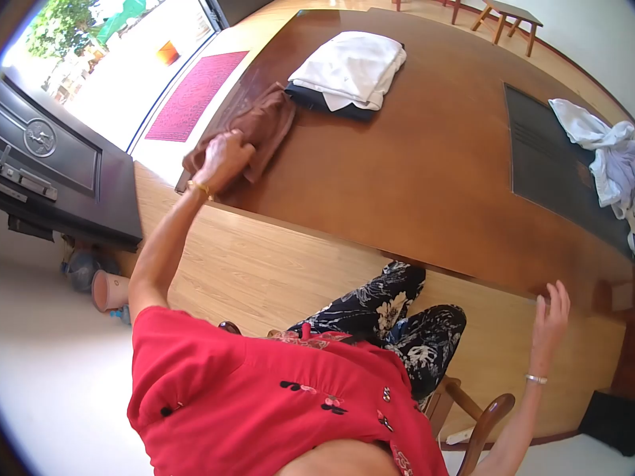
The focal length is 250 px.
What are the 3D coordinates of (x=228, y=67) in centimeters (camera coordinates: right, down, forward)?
(-75.7, -136.9, 154.6)

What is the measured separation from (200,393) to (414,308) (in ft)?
3.175

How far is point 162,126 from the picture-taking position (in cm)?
149.5

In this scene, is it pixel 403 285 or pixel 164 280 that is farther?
pixel 403 285

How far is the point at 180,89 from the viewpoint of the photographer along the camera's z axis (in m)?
1.617

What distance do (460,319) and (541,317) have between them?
0.940 feet

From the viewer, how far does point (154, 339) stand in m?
0.190

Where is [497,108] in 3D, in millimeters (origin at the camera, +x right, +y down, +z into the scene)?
(419, -317, 408)

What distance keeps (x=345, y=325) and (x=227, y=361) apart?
13.62 inches

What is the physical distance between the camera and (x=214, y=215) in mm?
1276

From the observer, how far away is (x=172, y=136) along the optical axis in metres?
1.464

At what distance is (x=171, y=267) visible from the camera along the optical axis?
1.041 feet

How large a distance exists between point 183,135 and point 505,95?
1.789 meters

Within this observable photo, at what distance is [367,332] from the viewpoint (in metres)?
0.500

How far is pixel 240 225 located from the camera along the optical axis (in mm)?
1218

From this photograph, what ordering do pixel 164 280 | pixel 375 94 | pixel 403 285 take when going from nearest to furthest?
1. pixel 164 280
2. pixel 375 94
3. pixel 403 285

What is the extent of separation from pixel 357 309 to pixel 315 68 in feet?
1.750

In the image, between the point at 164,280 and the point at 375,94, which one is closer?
the point at 164,280

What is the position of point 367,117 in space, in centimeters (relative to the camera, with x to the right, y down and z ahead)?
(9.2, -23.4, 42.8)

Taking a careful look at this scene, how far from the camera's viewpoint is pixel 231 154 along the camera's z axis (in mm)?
381

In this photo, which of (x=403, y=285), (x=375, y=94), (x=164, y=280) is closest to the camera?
(x=164, y=280)

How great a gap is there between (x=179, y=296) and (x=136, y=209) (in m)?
0.967
